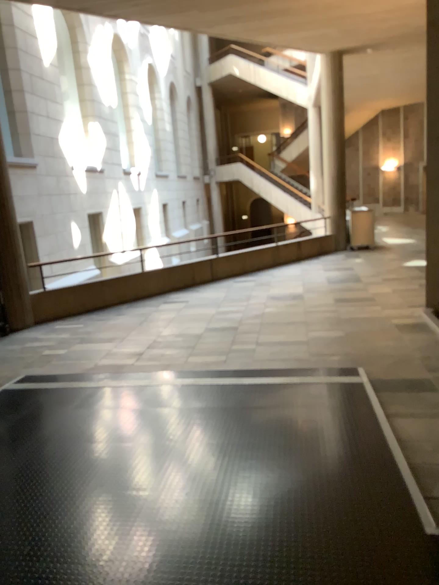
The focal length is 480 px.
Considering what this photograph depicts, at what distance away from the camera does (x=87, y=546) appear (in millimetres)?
2297

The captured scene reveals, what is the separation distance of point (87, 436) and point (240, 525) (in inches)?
61.2

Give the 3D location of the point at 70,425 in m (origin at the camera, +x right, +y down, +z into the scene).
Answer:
(-1.14, 1.08, 3.69)

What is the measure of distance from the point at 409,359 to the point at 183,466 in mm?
2868

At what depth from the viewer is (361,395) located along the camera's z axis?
13.2 feet

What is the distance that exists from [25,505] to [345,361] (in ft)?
10.6

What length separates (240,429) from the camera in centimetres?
344

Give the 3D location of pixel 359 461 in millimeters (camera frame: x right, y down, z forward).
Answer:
(861, 1077, 2926)

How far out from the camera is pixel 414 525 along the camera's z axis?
2.33 metres

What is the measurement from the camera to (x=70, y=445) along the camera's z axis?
134 inches

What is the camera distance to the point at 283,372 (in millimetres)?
4605

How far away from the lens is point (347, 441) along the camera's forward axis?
10.5ft

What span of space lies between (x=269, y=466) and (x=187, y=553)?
2.80 feet

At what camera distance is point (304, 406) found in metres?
3.81

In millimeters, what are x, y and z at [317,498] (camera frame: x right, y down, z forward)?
(534, 1142, 2568)

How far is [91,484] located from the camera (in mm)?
2850
